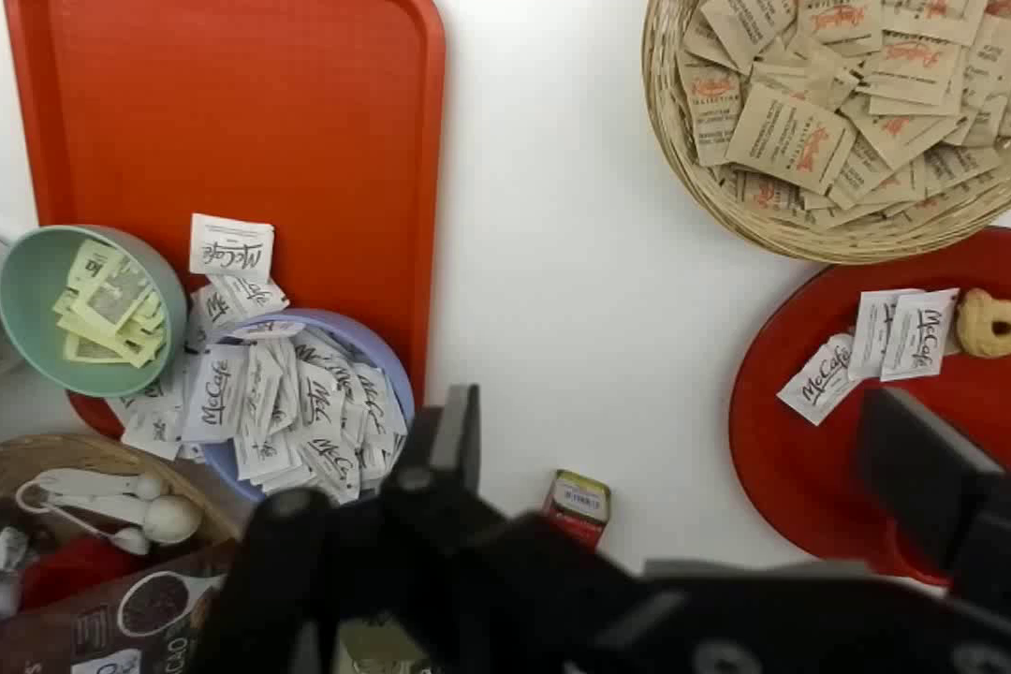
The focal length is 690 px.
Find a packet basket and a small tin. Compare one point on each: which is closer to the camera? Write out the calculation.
Packet basket: pixel (712, 200), depth ≈ 38.1 cm
Small tin: pixel (578, 502), depth ≈ 50.6 cm
Compare the depths: 38.1 < 50.6
Closer: packet basket
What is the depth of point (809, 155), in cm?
38.7
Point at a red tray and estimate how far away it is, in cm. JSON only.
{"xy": [245, 141], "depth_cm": 48.1}
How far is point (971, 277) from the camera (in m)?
0.43
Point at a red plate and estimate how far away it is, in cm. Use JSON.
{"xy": [779, 450], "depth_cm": 48.6}
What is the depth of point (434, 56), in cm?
43.1
